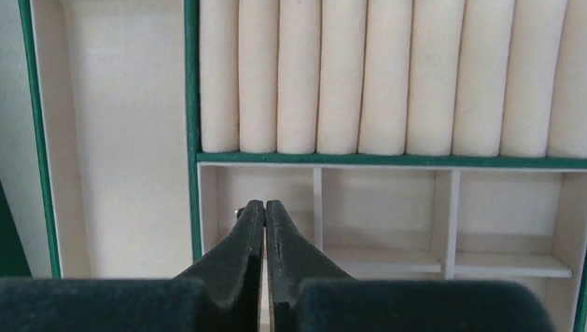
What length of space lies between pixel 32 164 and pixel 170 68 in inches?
3.34

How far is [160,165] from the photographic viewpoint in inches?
6.87

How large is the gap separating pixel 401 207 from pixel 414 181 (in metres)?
0.01

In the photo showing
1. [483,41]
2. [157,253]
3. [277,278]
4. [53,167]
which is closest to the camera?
[277,278]

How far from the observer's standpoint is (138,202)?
17.9 cm

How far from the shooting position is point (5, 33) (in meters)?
0.17

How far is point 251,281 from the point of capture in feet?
0.26

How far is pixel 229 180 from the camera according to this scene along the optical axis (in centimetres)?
17.0

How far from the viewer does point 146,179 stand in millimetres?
176

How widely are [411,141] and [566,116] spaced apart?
0.05 m

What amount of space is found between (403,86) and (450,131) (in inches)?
0.93

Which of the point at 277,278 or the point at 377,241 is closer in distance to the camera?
the point at 277,278

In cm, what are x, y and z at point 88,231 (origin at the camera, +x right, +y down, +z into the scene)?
(-9.6, 3.1, 18.4)

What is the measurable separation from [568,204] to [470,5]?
8.4cm

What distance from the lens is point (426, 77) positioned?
14.6 centimetres

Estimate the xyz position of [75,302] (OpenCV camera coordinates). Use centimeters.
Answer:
(-1.8, 1.1, 3.1)

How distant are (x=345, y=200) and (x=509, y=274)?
0.07 metres

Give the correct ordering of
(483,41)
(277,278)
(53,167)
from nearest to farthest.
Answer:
(277,278), (483,41), (53,167)

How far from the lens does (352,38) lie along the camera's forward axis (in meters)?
0.14

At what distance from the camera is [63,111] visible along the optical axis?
167 millimetres

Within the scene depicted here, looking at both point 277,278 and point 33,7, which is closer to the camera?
point 277,278

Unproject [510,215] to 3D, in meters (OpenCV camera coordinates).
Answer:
(0.087, 0.020, 0.168)

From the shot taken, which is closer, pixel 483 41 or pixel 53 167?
pixel 483 41
